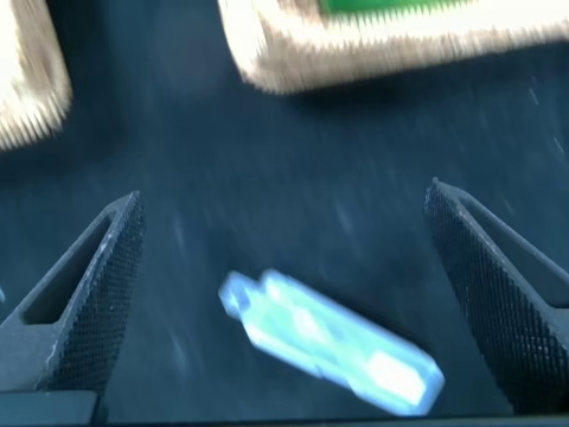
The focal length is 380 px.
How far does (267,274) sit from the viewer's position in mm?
217

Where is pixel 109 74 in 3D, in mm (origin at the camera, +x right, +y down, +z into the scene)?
(-87, -70, 184)

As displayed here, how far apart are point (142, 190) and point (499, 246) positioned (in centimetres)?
15.9

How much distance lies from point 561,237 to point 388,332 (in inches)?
5.68

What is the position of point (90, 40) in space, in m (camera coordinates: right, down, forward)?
(-0.095, -0.085, 0.180)

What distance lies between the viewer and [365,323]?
9.14 inches

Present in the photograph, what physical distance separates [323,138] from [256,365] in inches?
5.35

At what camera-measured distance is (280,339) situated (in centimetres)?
21.3

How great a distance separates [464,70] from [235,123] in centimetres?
15.0

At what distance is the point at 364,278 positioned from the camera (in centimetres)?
23.6

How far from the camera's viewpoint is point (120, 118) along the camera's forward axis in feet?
0.613

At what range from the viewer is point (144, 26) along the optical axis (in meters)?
0.187

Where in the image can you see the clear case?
[332,358]

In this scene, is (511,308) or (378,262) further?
(378,262)

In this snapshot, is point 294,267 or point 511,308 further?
point 294,267

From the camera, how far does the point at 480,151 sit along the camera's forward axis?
25.5 centimetres

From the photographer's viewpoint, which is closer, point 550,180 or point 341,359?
point 341,359

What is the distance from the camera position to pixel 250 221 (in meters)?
0.212
